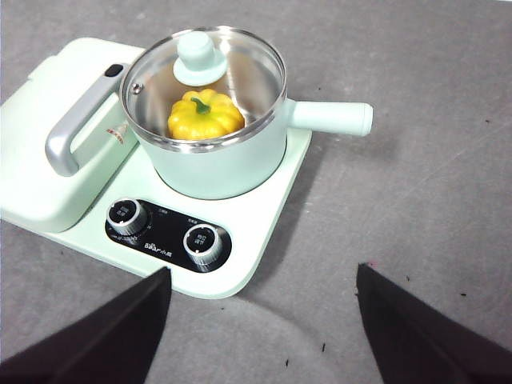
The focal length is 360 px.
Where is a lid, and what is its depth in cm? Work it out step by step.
Location: (207, 82)
Edges: (122, 101), (285, 78)
Apparent span = √((285 - 122)² + (101 - 78)²) = 165 px
Real span ≈ 15.2 cm
Depth = focal length × real span / apparent span = 360 × 15.2 / 165 = 33.2 cm
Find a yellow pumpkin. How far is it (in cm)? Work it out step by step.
Location: (206, 117)
Edges: (168, 118), (238, 110)
Apparent span = √((238 - 168)² + (118 - 110)²) = 70 px
Real span ≈ 7.3 cm
Depth = focal length × real span / apparent span = 360 × 7.3 / 70 = 37.5 cm
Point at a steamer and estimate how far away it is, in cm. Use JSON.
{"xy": [221, 164], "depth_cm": 32.4}
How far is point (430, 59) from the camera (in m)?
0.547
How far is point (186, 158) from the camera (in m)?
0.316
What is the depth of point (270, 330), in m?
0.353
